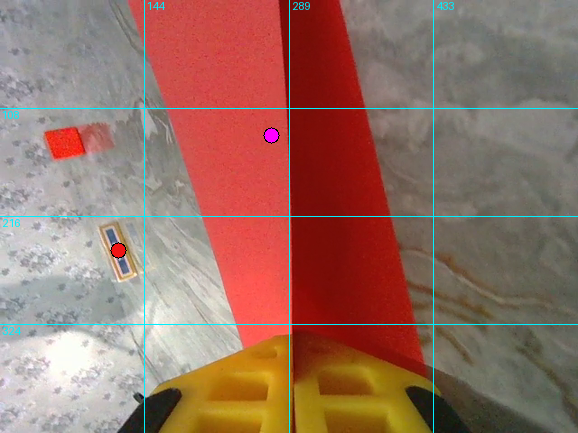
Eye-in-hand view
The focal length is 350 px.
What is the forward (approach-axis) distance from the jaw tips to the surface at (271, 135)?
2.1 centimetres
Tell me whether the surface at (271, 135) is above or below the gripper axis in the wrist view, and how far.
Up by 5.2 centimetres
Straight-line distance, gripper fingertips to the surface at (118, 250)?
31.2 centimetres
